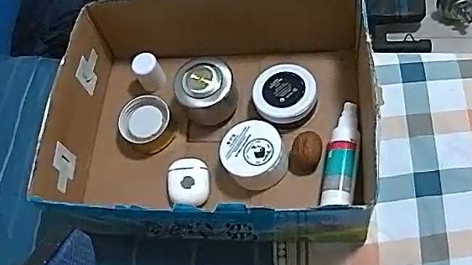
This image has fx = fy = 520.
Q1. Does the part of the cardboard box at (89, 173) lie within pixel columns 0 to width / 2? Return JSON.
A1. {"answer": "yes"}

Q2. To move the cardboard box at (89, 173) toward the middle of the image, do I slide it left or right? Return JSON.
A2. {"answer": "right"}

